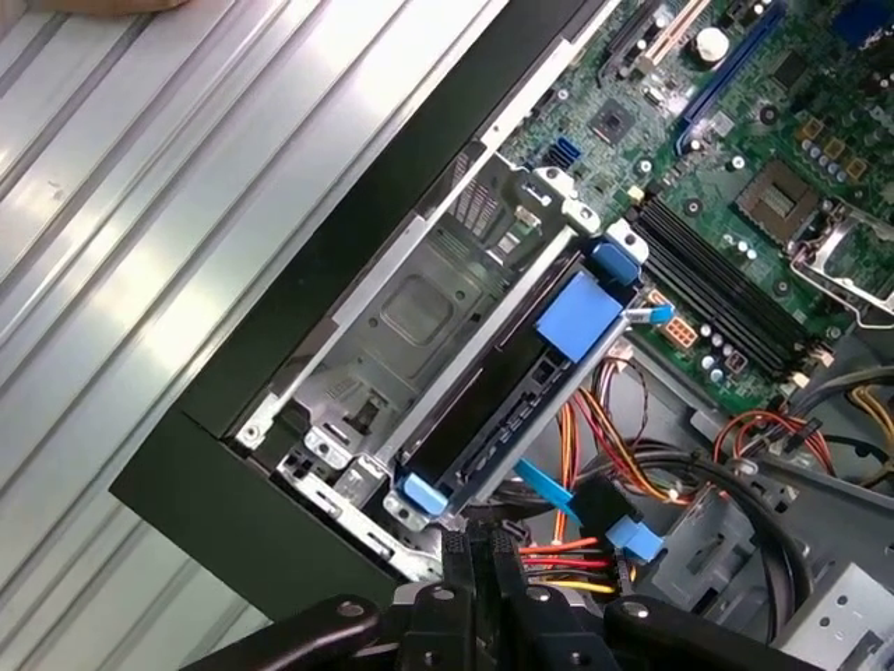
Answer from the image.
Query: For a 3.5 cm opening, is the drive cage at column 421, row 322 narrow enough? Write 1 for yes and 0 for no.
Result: 0
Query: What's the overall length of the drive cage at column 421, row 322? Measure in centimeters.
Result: 13.9
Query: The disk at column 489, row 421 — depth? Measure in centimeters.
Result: 19.8
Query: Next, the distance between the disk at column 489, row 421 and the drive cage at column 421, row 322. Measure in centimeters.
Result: 15.7
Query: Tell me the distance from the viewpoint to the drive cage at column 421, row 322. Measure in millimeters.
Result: 347
